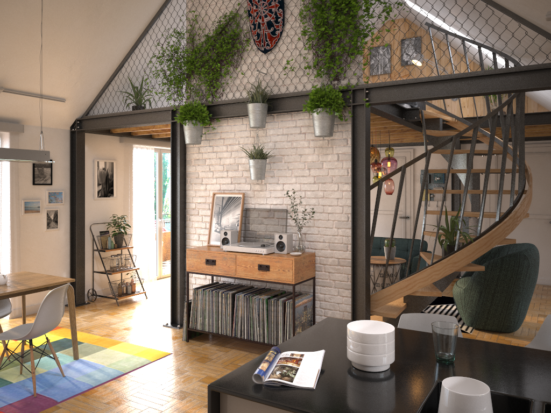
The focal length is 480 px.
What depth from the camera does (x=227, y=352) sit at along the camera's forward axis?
460 cm

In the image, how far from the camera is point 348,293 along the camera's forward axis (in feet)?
14.7

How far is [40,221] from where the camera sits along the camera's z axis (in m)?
6.10

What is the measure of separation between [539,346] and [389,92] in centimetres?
235

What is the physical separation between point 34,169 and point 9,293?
2582mm

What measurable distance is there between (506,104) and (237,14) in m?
2.82

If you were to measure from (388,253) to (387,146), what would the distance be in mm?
4901

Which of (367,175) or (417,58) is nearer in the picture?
(367,175)

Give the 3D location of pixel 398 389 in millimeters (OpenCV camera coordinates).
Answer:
(416, 689, 1614)

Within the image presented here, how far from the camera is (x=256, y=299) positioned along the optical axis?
4492 millimetres

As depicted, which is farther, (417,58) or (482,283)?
(417,58)

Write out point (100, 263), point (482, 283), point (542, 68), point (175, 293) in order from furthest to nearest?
1. point (100, 263)
2. point (175, 293)
3. point (482, 283)
4. point (542, 68)

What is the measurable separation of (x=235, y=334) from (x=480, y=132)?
12.4 feet

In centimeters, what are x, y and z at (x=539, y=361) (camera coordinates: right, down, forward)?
(104, 69, 187)

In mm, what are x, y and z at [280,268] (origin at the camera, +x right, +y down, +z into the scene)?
(46, 744, 4331)

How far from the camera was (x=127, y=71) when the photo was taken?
5.97 meters

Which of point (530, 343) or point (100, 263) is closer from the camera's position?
point (530, 343)

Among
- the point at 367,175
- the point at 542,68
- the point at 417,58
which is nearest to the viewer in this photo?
the point at 542,68

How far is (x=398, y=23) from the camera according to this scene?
353 inches

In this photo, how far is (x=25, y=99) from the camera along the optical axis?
561cm

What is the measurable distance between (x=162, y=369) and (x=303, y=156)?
234 cm

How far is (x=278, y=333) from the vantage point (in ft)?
14.3

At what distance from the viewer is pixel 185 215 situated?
5.51 m
